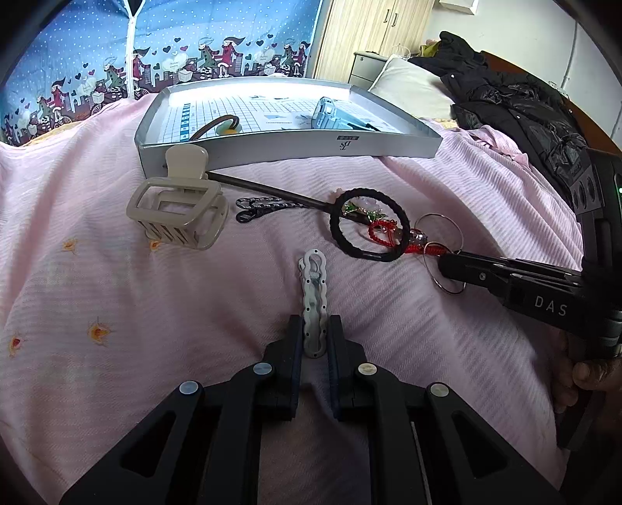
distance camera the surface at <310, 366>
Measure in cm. 10 cm.
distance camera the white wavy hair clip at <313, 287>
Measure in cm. 12 cm.
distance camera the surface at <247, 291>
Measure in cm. 11 cm.
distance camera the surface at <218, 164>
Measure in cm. 17 cm.
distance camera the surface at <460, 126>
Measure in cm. 54 cm.
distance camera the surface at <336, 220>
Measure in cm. 15 cm.
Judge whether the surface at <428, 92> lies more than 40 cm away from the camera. Yes.
